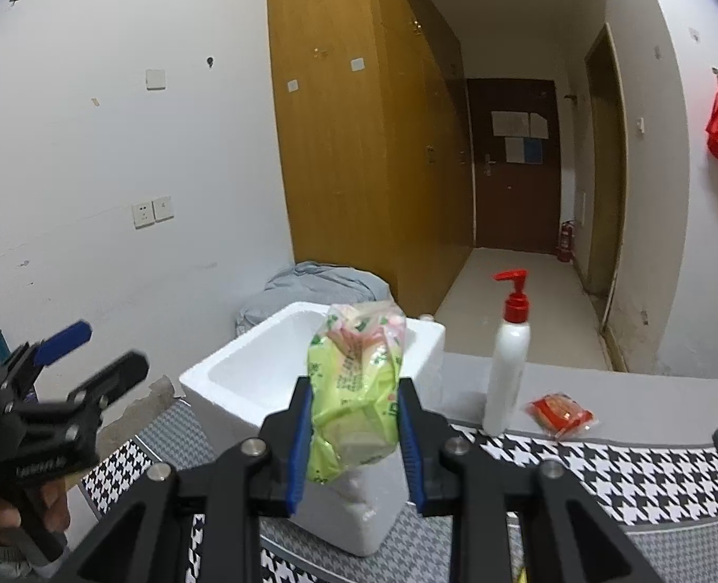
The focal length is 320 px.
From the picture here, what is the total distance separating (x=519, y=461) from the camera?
298 mm

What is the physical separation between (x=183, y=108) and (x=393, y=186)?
38.58 inches

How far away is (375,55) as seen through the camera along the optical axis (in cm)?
112.0

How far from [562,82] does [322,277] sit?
3434 millimetres

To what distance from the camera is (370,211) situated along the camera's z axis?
144.4 cm

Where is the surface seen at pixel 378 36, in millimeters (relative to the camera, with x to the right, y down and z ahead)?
(93, -1150, 1110)

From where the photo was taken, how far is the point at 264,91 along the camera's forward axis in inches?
53.31

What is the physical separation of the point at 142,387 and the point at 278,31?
1798 mm

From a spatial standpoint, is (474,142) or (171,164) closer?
(171,164)

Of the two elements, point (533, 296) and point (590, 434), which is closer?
point (590, 434)

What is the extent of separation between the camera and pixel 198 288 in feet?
3.98

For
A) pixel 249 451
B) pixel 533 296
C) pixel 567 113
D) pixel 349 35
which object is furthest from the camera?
pixel 567 113

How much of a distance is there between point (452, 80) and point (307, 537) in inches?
127.01

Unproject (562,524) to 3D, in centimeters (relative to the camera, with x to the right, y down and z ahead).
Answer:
(4.5, 5.0, 4.5)

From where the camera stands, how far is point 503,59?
2.67 m

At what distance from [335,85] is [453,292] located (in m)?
1.87

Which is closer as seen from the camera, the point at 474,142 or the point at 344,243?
the point at 344,243

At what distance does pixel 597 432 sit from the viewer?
0.984ft

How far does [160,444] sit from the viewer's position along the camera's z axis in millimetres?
357

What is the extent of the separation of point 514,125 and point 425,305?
8.327 feet

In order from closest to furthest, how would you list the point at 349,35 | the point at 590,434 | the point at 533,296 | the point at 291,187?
the point at 590,434, the point at 349,35, the point at 291,187, the point at 533,296

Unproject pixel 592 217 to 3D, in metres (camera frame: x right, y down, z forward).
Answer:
(1.968, -0.646, 2.135)

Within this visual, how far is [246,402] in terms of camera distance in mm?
210
